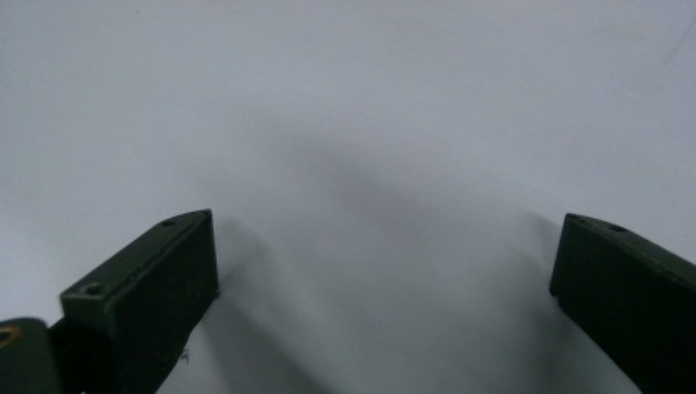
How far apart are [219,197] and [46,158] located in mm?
74

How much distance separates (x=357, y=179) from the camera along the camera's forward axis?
0.443ft

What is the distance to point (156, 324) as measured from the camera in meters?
0.068

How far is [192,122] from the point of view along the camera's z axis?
145 mm

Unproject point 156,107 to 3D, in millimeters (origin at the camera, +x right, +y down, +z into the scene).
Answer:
(-80, -37, 148)

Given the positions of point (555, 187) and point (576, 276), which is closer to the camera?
point (576, 276)

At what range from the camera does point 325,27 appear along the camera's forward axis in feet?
0.518

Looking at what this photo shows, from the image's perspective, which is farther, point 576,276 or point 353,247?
point 353,247

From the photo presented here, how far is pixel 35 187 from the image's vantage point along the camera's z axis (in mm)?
138

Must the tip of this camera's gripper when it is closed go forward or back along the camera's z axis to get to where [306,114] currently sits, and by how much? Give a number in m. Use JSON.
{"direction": "forward", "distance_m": 0.032}

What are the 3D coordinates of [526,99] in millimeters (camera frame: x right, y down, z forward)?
(72, -39, 142)

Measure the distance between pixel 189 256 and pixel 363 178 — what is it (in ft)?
0.235

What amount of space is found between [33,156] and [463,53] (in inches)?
7.12

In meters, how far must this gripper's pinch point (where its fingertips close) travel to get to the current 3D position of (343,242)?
0.021

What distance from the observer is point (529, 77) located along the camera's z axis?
145 millimetres

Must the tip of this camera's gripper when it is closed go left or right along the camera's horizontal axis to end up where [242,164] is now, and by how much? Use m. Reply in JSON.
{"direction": "left", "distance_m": 0.050}

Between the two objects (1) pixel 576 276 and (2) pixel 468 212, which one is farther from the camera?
(2) pixel 468 212

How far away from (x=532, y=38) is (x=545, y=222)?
8.0 centimetres

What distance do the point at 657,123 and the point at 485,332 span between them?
10.6 cm

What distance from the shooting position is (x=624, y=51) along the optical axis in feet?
0.480

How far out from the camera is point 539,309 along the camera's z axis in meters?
0.118

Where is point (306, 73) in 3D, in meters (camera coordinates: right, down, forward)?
(-0.017, -0.052, 0.151)

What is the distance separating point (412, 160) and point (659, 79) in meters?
0.106

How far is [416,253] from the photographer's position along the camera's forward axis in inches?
4.95

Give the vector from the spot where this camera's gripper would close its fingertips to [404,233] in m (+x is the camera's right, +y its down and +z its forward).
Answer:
(0.012, 0.007, 0.016)
